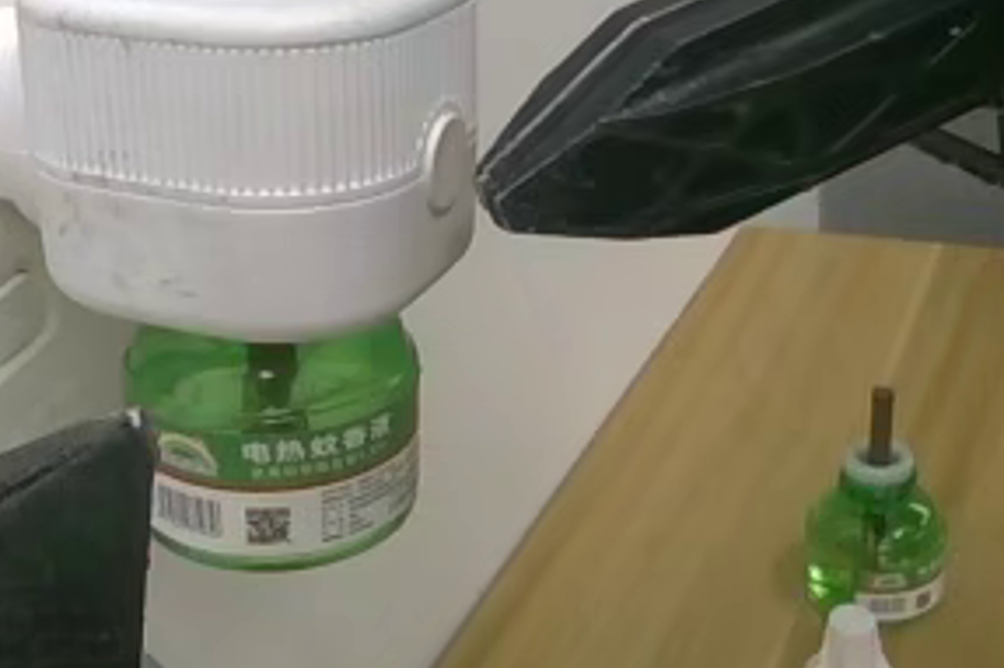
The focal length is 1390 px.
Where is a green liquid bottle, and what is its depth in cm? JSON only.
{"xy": [285, 438], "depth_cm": 18.5}
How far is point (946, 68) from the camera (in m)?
0.18
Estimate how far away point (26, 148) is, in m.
0.19
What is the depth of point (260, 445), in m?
0.18
